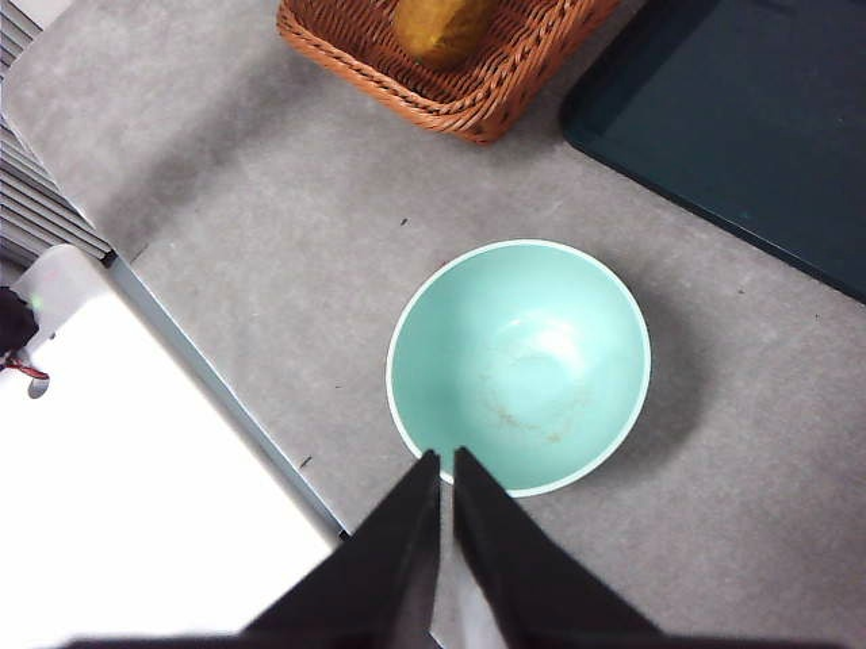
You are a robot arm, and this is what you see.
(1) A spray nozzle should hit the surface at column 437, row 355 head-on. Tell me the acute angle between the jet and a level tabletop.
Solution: 23°
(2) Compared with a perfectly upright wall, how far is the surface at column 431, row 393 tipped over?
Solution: 23°
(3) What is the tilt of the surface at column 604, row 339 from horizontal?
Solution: 54°
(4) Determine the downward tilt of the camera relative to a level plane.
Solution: 61°
